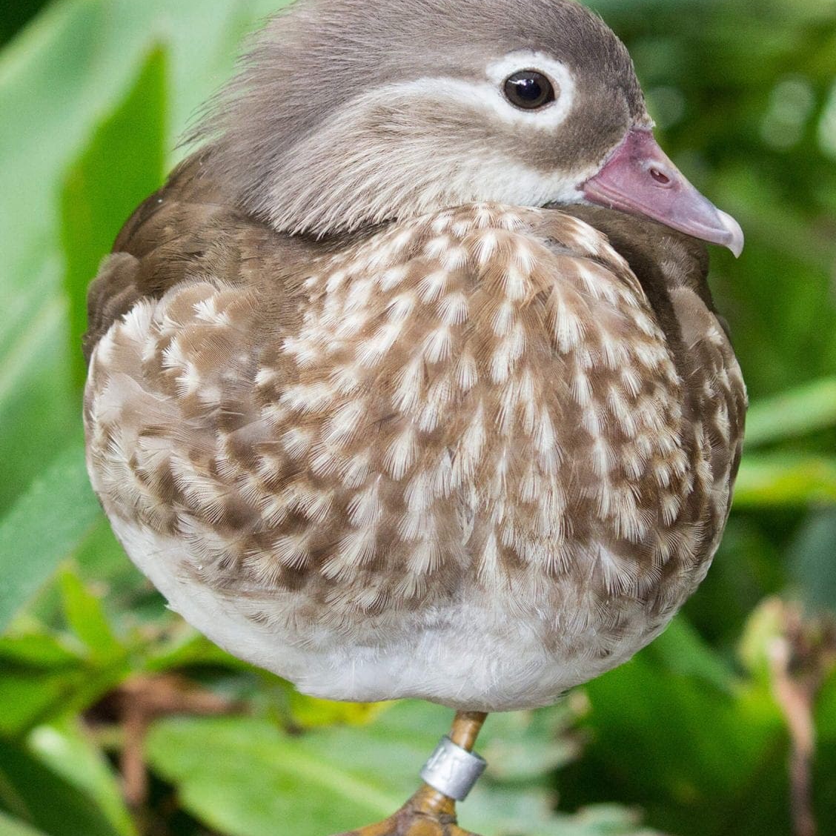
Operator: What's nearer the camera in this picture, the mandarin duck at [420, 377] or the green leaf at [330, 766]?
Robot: The mandarin duck.
